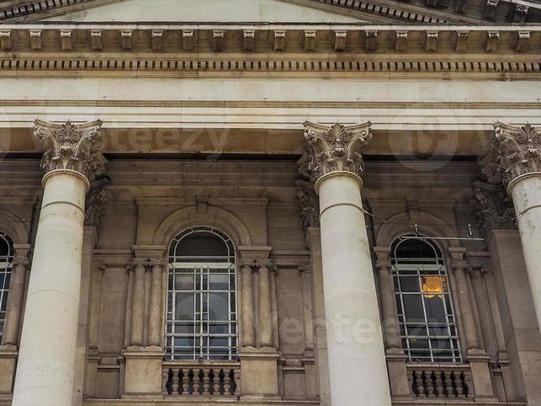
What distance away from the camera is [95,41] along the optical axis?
18.1 meters

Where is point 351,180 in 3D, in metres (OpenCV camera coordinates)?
(1.41, -0.39, 17.44)

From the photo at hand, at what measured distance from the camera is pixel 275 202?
20.0 metres

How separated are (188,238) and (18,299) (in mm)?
3608

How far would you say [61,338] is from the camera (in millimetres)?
15296

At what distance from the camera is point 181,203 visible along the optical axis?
19.8 m

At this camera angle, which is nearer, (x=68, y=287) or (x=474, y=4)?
(x=68, y=287)

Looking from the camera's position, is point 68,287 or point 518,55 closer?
point 68,287

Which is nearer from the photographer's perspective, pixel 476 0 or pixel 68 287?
pixel 68 287

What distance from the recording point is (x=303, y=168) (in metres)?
18.2

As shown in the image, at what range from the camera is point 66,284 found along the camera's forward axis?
15864 millimetres

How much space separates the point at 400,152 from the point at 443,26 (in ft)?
8.03

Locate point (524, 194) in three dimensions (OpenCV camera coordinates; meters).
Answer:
(4.39, -0.16, 17.54)

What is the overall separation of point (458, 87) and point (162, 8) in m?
5.91

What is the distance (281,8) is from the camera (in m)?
19.6

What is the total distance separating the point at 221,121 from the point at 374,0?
13.3 ft

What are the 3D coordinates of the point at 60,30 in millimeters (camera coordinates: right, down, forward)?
(-3916, -3208, 18044)

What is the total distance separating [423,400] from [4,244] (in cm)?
856

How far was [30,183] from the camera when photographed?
1967 cm

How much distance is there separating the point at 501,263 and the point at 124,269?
711 centimetres

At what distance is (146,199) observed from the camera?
19766mm
